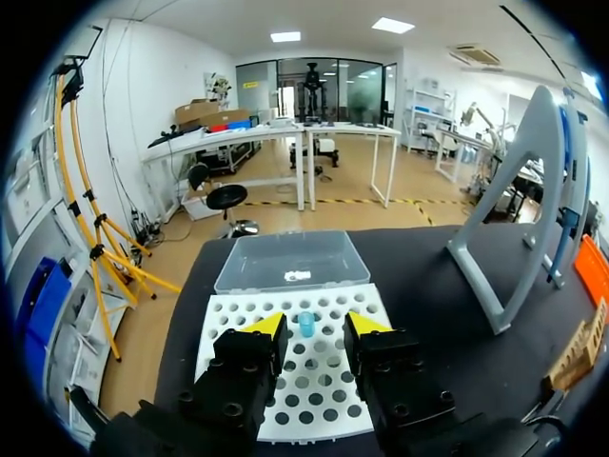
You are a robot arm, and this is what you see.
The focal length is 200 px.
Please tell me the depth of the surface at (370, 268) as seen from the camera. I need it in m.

Estimated at 0.248 meters.

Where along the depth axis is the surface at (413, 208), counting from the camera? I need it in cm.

Around 185.7 centimeters.

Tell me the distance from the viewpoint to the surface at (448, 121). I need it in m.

Somewhere near 3.333 meters.

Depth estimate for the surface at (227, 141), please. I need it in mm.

Close to 1327 millimeters.

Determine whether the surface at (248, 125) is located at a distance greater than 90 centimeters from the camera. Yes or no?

yes

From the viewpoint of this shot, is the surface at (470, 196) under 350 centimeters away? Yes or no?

yes

